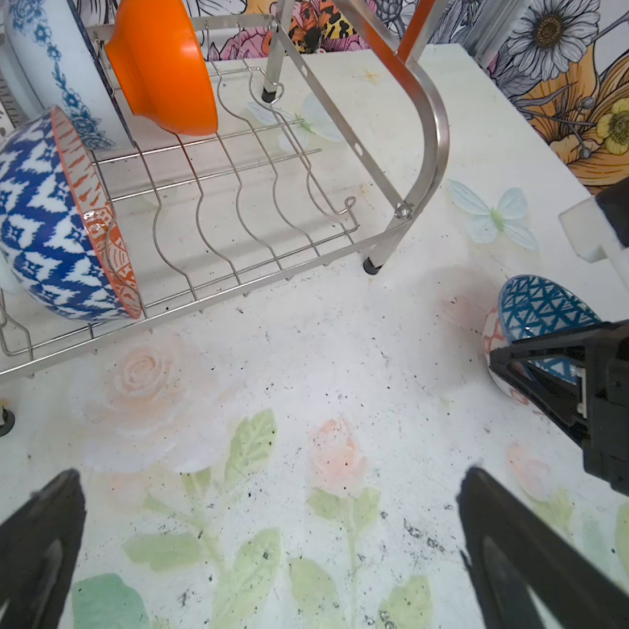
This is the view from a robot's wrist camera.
**The patterned bowl at x=50, y=45: which way does the dish rack at x=202, y=284 have to move to get there, right or left?**
Left

**In a straight line, is the plain orange bowl at x=153, y=50 more than 50 cm from where the gripper's fingertips are? (yes/no)**
No

**With respect to the patterned bowl at x=50, y=45, does the dish rack at x=202, y=284 appear down or up in the frame?**
Down

**Suppose the dish rack at x=202, y=284 doesn't move. Would the patterned bowl at x=50, y=45 have to travel farther from the camera or closer to the camera to reach it?**
Farther

